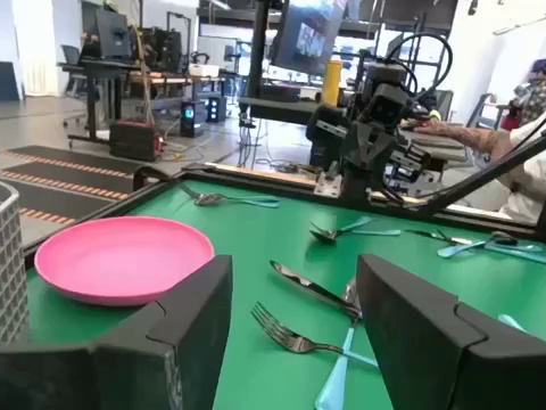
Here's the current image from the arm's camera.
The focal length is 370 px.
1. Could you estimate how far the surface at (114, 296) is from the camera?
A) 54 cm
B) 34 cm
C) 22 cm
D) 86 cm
B) 34 cm
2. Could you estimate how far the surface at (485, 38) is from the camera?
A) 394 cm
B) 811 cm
A) 394 cm
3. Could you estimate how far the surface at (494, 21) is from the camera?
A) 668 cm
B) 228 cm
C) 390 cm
C) 390 cm
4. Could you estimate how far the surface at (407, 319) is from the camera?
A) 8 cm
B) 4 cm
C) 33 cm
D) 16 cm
A) 8 cm
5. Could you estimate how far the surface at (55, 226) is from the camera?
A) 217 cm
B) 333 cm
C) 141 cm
A) 217 cm
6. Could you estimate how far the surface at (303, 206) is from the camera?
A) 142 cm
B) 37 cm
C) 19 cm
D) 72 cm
D) 72 cm
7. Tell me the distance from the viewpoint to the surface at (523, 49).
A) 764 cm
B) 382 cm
B) 382 cm
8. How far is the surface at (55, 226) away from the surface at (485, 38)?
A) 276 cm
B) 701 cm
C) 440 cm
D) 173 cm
C) 440 cm
